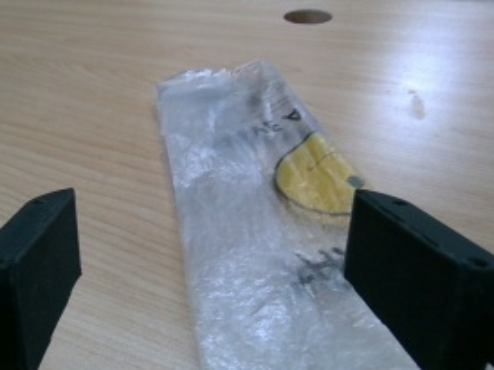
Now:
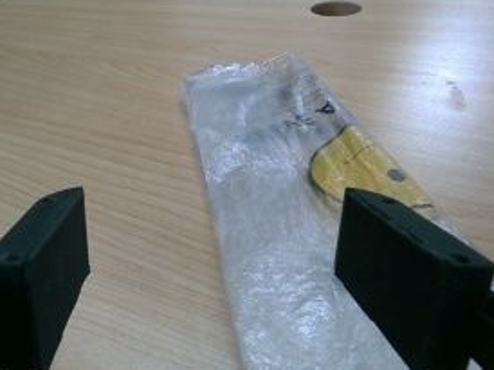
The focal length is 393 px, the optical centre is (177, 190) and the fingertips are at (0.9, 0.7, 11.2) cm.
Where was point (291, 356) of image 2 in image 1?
[246, 359]
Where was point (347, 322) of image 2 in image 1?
[302, 325]
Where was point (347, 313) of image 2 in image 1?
[302, 316]
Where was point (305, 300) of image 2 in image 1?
[263, 304]
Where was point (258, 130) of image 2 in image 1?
[227, 136]
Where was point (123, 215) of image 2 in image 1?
[91, 220]
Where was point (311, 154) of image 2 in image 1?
[276, 160]
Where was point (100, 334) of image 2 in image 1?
[63, 339]
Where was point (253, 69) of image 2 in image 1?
[224, 75]
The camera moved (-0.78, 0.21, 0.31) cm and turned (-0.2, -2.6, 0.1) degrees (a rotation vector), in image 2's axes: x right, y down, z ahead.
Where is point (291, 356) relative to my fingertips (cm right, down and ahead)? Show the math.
In image 1: (246, 359)
Lens distortion: small
Corrected for the turn = (246, 359) rotated by (0.2, 2.6, -0.1) degrees = (265, 359)
Parallax in x = 265 − 291 = -26 px
Pixels from centre = 265 − 177 = 88 px
Depth = (focal length × move right − pixels from centre × move ahead) ÷ parallax = (393 × (-0.78) − 88 × 0.31) ÷ (-26) = (-306.54 − 27.28) ÷ (-26) = -333.82 ÷ (-26) = 12.8 cm
Right of the camera = (x − centre x) × depth ÷ focal length = (291 − 177) × 12.8 ÷ 393 = 3.7 cm
Down from the camera = (y − centre y) × depth ÷ focal length = (356 − 190) × 12.8 ÷ 393 = 5.4 cm
Offset = (right, down, depth) − fingertips = (3.7, 5.4, 12.8) − (0.9, 0.7, 11.2) = (2.8, 4.7, 1.6) cm
Between the fingers? no
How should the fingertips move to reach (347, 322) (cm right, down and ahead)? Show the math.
In image 1: (302, 325)
Lens distortion: small
Corrected for the turn = (302, 325) rotated by (0.2, 2.6, -0.1) degrees = (322, 325)
Parallax in x = 322 − 347 = -25 px
Pixels from centre = 322 − 177 = 145 px
Depth = (focal length × move right − pixels from centre × move ahead) ÷ parallax = (393 × (-0.78) − 145 × 0.31) ÷ (-25) = (-306.54 − 44.95) ÷ (-25) = -351.49 ÷ (-25) = 14.1 cm
Right of the camera = (x − centre x) × depth ÷ focal length = (347 − 177) × 14.1 ÷ 393 = 6.1 cm
Down from the camera = (y − centre y) × depth ÷ focal length = (322 − 190) × 14.1 ÷ 393 = 4.7 cm
Offset = (right, down, depth) − fingertips = (6.1, 4.7, 14.1) − (0.9, 0.7, 11.2) = (5.2, 4.0, 2.9) cm
Between the fingers? no
